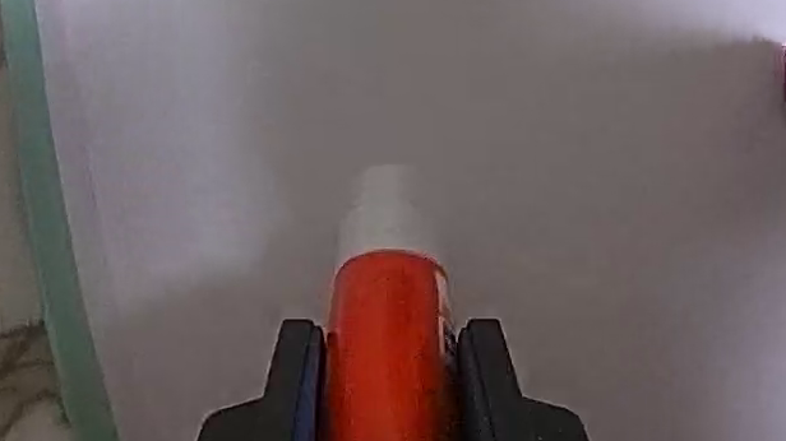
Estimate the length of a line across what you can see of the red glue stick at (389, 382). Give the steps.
Real size ≈ 1.8 cm
Edges: (327, 385), (450, 380)
Size in the image = √((450 - 327)² + (385 - 380)²) = 123 px
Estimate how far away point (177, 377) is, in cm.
14.2
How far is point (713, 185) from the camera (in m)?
0.15
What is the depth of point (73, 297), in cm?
12.9
